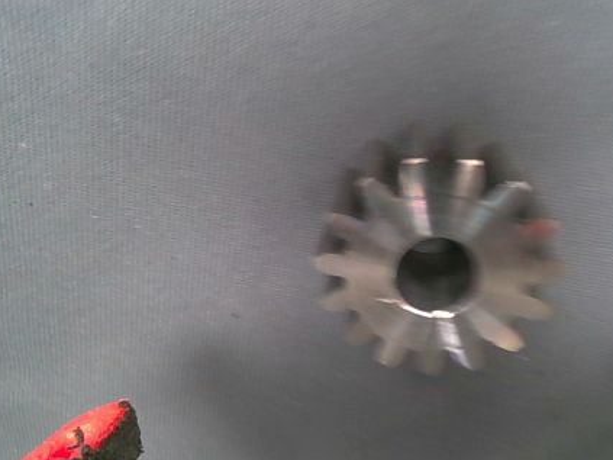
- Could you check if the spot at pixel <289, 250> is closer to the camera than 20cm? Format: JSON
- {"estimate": true}
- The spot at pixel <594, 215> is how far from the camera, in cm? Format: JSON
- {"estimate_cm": 11.0}
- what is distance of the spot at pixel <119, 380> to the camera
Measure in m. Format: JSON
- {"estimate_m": 0.142}
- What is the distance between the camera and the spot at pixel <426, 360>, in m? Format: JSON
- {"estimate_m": 0.099}
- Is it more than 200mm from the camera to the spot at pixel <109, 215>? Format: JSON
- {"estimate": false}
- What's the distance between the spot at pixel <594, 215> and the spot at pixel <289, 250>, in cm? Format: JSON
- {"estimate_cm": 6.4}
